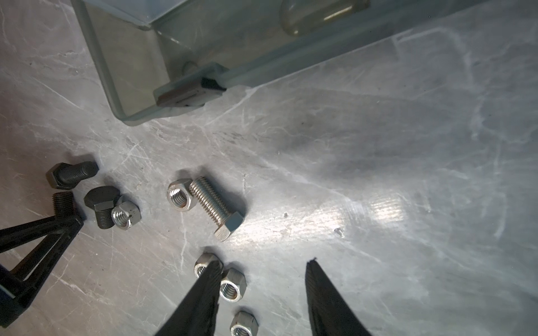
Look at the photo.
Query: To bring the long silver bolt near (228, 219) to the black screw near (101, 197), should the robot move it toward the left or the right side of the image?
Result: left
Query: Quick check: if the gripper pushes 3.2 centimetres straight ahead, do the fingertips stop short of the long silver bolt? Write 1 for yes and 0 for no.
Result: 1
